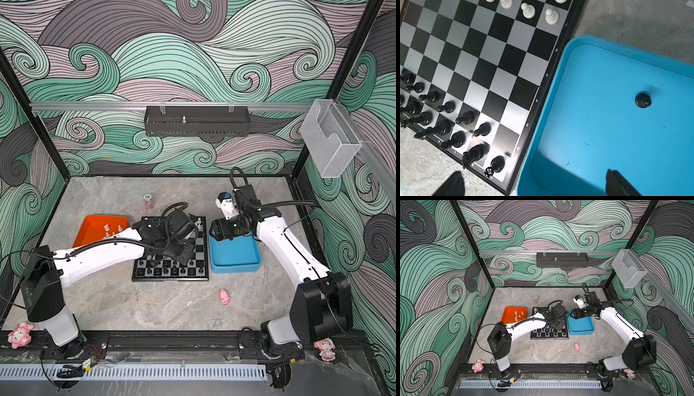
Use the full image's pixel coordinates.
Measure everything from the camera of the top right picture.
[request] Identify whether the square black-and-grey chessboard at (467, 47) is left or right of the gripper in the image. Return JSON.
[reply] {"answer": "left"}
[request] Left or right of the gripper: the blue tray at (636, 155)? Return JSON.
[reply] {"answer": "right"}
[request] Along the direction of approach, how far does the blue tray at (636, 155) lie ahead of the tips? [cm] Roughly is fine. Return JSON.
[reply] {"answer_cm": 9}
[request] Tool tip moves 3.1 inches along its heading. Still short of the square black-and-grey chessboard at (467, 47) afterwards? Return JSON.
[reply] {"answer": true}
